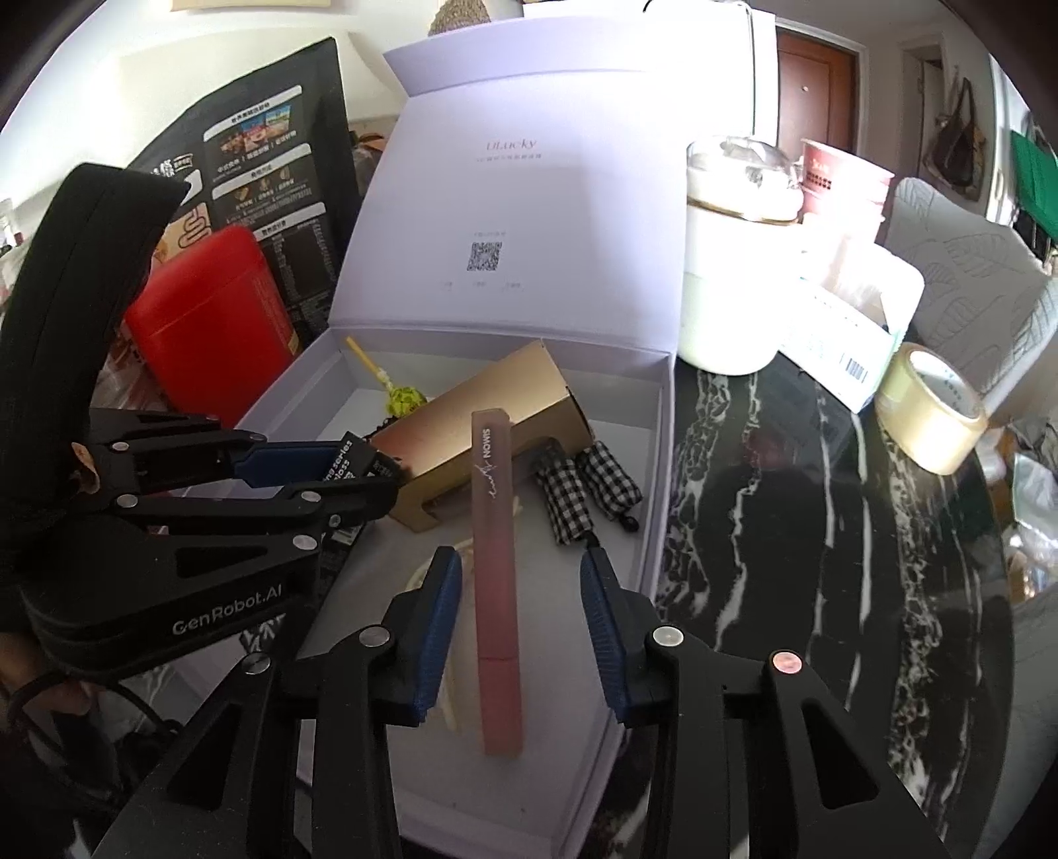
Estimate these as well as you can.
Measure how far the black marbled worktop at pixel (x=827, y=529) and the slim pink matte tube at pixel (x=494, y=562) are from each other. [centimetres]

Somewhere around 18.2 centimetres.

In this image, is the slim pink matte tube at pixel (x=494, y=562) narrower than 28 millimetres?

Yes

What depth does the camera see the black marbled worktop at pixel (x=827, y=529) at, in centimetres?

Its depth is about 17.5 centimetres.

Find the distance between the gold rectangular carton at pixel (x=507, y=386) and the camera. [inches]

Looks like 6.8 inches.

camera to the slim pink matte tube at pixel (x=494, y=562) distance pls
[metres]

Close to 0.138 metres.

